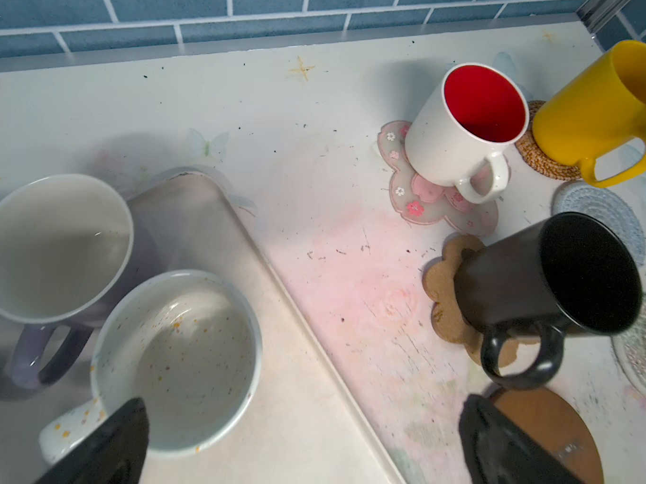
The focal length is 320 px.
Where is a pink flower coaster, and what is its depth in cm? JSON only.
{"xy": [426, 202], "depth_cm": 33.9}
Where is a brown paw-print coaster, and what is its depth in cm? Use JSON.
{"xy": [452, 328], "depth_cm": 29.5}
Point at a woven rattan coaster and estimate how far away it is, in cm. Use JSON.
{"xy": [540, 162], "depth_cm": 37.8}
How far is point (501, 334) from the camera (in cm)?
27.0
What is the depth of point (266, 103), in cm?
35.3
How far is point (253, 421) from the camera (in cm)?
25.0
